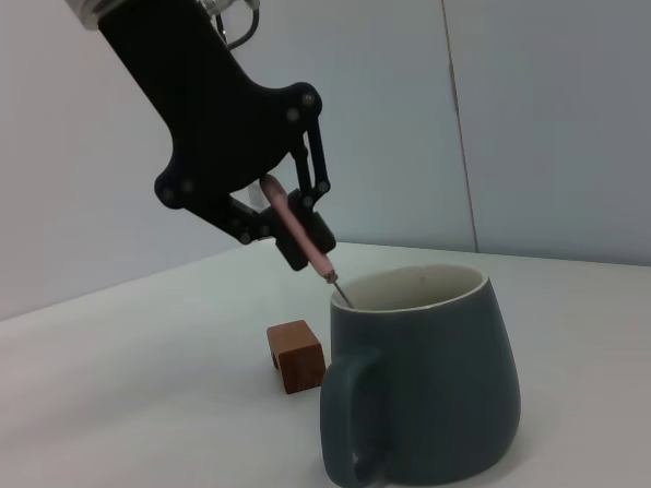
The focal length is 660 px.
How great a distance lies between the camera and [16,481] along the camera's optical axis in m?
0.392

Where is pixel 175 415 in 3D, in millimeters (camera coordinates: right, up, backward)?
(-100, -115, -445)

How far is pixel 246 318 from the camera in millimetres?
636

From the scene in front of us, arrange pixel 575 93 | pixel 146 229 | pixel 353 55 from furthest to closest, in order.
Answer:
pixel 146 229 > pixel 353 55 > pixel 575 93

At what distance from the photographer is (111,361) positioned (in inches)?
22.78

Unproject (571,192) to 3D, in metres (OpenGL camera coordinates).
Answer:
(0.230, 0.048, -0.620)

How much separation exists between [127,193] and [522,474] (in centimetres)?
70.5

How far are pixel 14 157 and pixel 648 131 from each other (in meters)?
0.688

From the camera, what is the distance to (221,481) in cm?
35.0

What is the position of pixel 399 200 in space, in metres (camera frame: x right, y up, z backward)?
(0.090, 0.053, -0.803)

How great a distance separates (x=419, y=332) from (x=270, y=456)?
0.435 ft

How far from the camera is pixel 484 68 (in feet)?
2.150

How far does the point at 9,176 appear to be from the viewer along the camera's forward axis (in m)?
0.802

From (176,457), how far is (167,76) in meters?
0.216

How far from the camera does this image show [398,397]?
297 millimetres

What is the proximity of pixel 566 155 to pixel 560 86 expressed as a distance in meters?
0.063

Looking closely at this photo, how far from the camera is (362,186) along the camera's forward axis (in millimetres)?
848

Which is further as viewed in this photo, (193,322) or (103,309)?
(103,309)

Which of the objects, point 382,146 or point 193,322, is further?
point 382,146

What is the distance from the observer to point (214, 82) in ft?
1.009

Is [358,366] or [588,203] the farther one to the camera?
[588,203]

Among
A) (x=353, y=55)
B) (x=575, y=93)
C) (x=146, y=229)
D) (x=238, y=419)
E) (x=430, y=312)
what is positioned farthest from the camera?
(x=146, y=229)

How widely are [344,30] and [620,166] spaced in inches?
14.49
